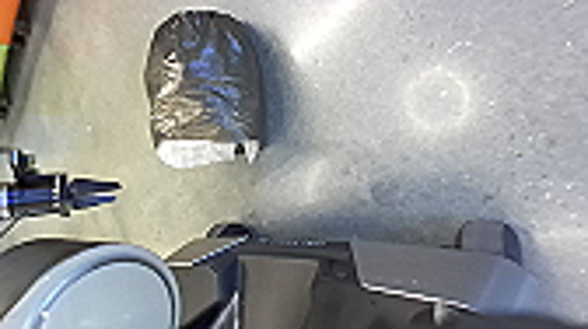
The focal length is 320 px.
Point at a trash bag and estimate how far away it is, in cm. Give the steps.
Pixel: (204, 82)
Edge pixels: (149, 92), (257, 84)
Size in the image = √((257 - 149)² + (92 - 84)²) = 108 px
Actual size ≈ 23.3 cm
Depth = focal length · actual size / size in the image = 320 · 23.3 / 108 = 69.0 cm
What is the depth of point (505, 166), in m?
0.506
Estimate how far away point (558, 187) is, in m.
0.469
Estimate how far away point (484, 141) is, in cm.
52.0
